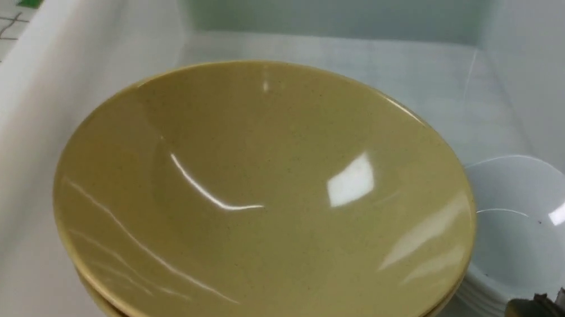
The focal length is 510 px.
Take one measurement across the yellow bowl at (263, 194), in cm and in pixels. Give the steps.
Actual size: about 20.9 cm
Opposite edges: (55, 211), (473, 201)
Size in pixels = sqrt((473 - 55)^2 + (211 - 201)^2) = 418 px
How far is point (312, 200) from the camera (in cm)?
35.5
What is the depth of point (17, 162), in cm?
23.4
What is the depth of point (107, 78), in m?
0.342
